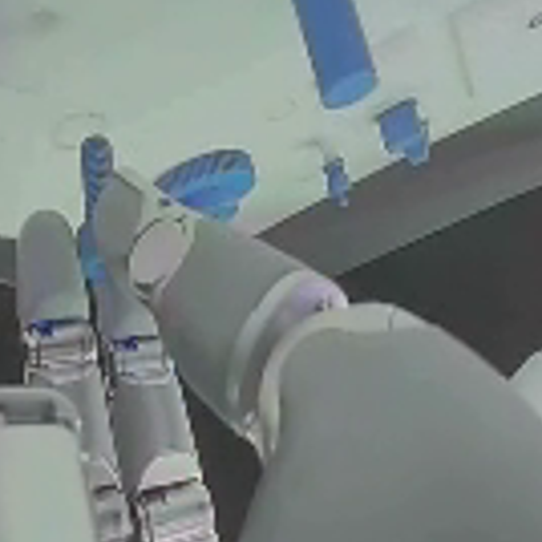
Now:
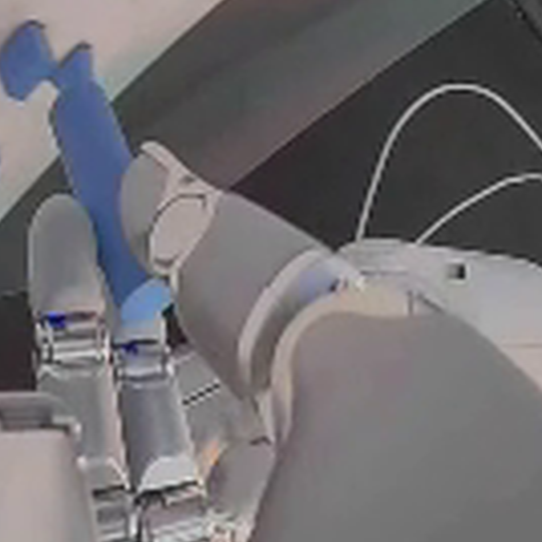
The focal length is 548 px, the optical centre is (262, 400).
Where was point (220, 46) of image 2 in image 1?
[490, 134]
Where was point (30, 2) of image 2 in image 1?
[413, 78]
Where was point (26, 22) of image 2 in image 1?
[409, 94]
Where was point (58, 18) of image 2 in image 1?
[426, 97]
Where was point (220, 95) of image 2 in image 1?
[466, 166]
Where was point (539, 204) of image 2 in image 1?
out of view
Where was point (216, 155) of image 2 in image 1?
[434, 209]
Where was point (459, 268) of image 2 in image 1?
out of view
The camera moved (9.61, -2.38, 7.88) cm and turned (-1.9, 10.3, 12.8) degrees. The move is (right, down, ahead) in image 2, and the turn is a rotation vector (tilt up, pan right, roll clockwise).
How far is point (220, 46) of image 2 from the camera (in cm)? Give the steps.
Same point in image 1: (490, 134)
Lens distortion: too large to triangulate
Depth by eye ≈ 34.1 cm
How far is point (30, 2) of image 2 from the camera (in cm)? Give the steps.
Same point in image 1: (413, 78)
Lens distortion: too large to triangulate
Depth by eye ≈ 18.7 cm
